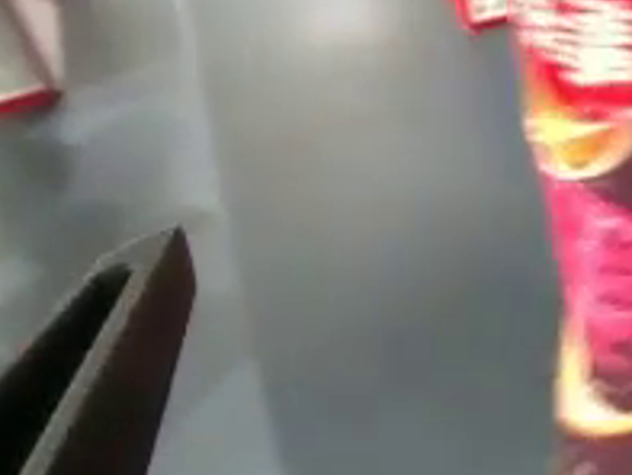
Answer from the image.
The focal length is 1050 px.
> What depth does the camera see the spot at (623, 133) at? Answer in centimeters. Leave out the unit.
12.1
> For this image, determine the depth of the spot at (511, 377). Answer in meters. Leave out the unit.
0.290
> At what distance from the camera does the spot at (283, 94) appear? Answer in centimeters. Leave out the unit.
40.3
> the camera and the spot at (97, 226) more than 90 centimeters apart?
no
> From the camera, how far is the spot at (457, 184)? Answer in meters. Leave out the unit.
0.350
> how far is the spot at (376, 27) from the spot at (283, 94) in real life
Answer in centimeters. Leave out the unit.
5.2
